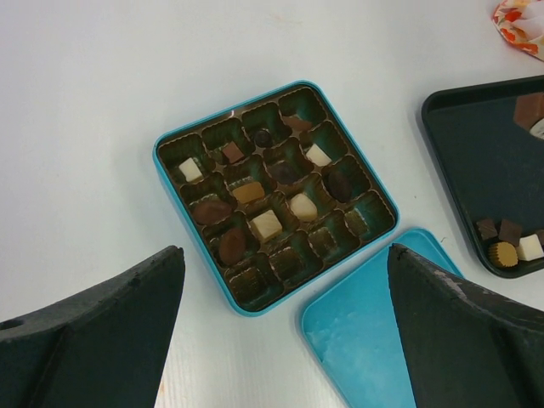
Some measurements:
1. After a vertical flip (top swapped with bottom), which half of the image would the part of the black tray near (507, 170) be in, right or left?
right
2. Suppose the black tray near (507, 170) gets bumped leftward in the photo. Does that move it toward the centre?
yes
